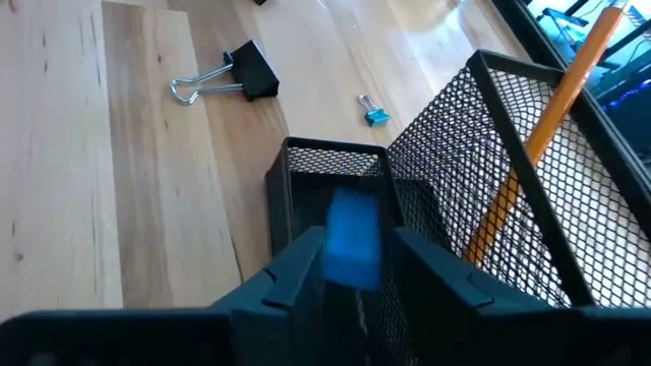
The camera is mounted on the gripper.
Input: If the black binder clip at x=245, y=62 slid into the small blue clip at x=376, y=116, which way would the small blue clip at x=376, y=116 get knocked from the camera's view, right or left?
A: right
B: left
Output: A
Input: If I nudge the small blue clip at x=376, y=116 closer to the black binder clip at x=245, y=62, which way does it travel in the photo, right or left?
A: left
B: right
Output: A
